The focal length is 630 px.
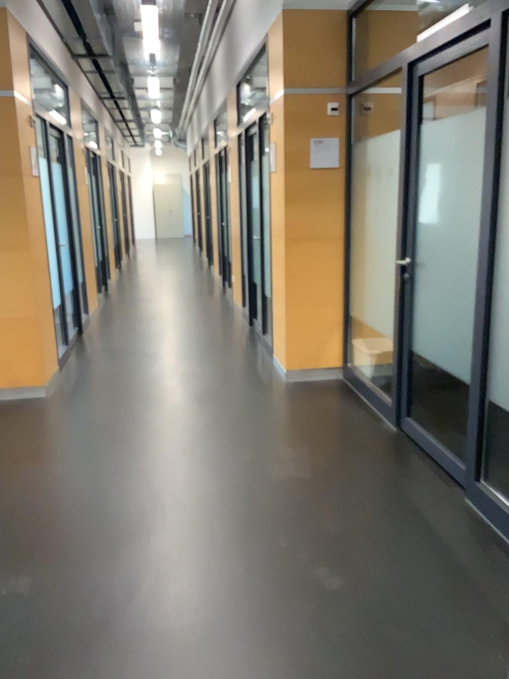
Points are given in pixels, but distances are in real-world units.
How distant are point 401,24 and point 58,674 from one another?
12.7 feet

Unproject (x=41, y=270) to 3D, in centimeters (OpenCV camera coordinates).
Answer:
(-156, -51, 463)

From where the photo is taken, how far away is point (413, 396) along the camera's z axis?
4.11m

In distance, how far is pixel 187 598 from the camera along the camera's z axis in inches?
88.5

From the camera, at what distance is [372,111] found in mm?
4185

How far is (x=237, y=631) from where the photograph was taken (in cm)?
208

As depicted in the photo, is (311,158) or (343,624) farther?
(311,158)

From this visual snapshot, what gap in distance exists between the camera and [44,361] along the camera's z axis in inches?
183

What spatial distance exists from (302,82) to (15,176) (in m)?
2.11

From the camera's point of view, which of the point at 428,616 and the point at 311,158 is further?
the point at 311,158

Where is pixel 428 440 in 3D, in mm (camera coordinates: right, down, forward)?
(948, 550, 3449)

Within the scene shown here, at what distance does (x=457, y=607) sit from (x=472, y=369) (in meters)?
1.06

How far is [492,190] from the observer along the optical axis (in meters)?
2.55

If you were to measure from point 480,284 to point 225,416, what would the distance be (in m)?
1.99

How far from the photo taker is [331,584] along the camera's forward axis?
2.32 meters

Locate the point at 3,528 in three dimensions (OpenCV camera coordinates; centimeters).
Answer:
(-110, 83, 276)

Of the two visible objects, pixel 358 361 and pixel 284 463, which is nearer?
pixel 284 463

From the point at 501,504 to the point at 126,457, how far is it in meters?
1.94

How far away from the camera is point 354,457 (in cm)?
346

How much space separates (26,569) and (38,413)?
1.96 metres

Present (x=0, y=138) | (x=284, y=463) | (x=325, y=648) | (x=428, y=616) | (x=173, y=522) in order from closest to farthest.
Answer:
(x=325, y=648), (x=428, y=616), (x=173, y=522), (x=284, y=463), (x=0, y=138)

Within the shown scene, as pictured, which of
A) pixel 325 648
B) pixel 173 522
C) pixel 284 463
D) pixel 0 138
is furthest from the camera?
pixel 0 138

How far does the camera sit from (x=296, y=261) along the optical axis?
4.68m
